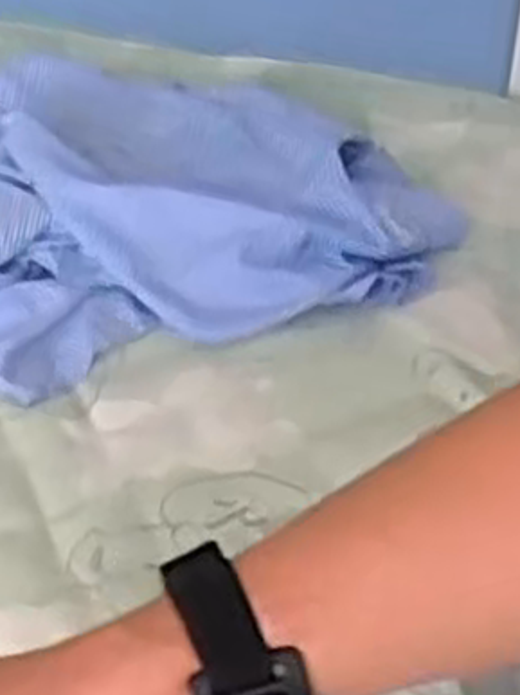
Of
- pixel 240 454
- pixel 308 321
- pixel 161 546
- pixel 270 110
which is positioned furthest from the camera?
pixel 270 110

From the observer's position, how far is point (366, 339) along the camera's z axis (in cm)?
92.7

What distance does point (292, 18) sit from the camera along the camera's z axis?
144.0 cm

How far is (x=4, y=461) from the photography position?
80.3 centimetres

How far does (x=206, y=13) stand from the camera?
145.9 centimetres

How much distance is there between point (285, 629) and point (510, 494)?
0.08m

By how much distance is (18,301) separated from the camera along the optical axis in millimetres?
909

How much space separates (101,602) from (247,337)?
0.24 m

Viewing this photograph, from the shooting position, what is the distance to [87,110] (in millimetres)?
1085

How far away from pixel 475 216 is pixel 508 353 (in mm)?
123

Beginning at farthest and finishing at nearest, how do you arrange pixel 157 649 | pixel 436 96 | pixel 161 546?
pixel 436 96, pixel 161 546, pixel 157 649

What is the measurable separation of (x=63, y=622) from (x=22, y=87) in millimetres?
554

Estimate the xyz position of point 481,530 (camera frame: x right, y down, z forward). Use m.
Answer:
(0.065, 0.053, 0.412)

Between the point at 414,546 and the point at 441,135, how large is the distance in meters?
0.81

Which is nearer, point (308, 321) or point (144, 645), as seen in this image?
point (144, 645)

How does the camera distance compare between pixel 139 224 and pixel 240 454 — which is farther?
pixel 139 224

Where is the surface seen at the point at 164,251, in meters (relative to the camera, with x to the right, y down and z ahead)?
(-0.067, -0.067, 0.930)

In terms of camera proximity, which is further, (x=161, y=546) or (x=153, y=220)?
(x=153, y=220)

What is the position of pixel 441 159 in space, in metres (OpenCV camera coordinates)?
(0.155, -0.160, 1.137)

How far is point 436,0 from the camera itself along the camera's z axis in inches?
55.27

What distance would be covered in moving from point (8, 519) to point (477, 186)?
1.715 ft

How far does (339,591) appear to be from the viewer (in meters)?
0.42

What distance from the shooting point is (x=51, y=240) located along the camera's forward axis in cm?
93.2
